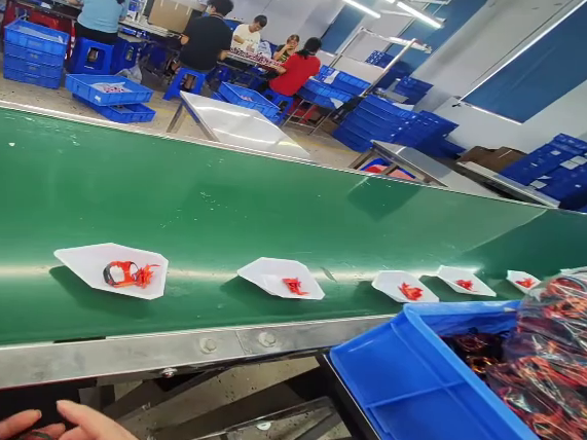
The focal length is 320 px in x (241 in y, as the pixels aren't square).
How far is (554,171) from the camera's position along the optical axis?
7375mm

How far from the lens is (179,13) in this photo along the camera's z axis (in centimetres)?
236.5

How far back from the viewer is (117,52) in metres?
2.542

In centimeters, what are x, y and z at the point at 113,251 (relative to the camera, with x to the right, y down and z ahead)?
(-19.9, 5.1, 32.6)

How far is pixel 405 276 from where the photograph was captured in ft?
2.263

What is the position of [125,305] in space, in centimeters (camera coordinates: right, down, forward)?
(-17.5, 12.4, 31.5)

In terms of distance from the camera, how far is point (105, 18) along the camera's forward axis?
6.159ft

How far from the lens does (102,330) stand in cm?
28.8

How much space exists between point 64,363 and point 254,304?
0.235m

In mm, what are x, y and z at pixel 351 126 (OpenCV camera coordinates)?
(673, -1559, 4476)

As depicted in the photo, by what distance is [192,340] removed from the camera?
1.107 feet

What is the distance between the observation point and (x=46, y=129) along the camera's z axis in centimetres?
47.1

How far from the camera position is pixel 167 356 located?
309mm
